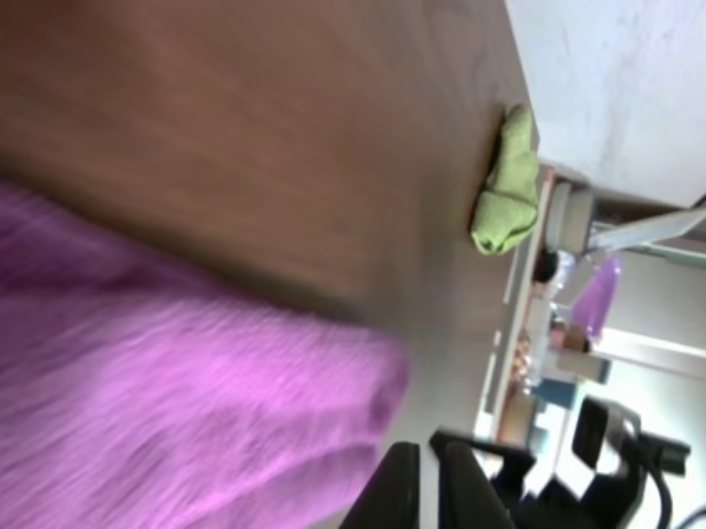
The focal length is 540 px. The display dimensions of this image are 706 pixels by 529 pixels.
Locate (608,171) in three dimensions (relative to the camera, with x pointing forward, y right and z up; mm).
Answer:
(1160, 575, 211)

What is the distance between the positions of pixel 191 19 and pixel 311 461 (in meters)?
0.20

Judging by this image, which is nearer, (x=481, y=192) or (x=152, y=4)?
(x=152, y=4)

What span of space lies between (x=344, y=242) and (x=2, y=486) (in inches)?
8.16

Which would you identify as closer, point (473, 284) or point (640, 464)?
point (640, 464)

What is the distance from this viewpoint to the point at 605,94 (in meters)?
0.76

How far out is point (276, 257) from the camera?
9.86 inches

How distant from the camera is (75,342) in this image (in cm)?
13.5

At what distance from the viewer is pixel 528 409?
1.30 meters

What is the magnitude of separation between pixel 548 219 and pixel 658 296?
5.859ft

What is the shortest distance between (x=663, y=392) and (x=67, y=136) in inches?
124.09

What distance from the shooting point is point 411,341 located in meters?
0.49

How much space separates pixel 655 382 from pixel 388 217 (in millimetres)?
2902

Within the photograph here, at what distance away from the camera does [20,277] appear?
0.13 m

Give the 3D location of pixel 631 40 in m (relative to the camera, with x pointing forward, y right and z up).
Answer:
(0.591, 0.321, 0.259)

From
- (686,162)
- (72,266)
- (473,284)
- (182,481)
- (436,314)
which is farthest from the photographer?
(686,162)

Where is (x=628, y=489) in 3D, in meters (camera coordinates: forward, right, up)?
(0.294, 0.161, -0.132)

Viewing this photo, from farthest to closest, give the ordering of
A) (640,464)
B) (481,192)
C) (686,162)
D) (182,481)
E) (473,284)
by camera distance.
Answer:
(686,162) → (473,284) → (481,192) → (640,464) → (182,481)

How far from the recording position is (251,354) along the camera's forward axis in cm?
19.6

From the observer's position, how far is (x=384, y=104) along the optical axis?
31.9cm

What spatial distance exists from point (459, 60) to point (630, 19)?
26.1 centimetres

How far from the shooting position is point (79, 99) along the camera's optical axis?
0.15 metres
